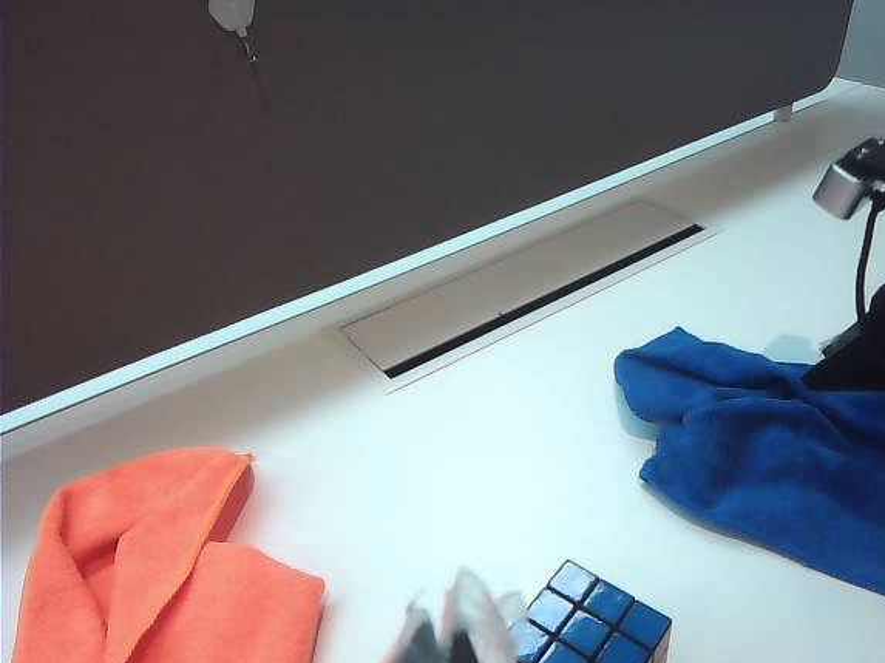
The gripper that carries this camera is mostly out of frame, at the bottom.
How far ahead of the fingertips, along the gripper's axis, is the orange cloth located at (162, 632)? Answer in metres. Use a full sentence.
The remaining forward travel before the fingers are even with the orange cloth located at (162, 632) is 0.189 m.
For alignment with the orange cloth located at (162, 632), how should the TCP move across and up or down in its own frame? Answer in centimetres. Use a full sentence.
Aligning the claw with the orange cloth located at (162, 632) in gripper coordinates takes 17.2 cm left and 21.7 cm down.
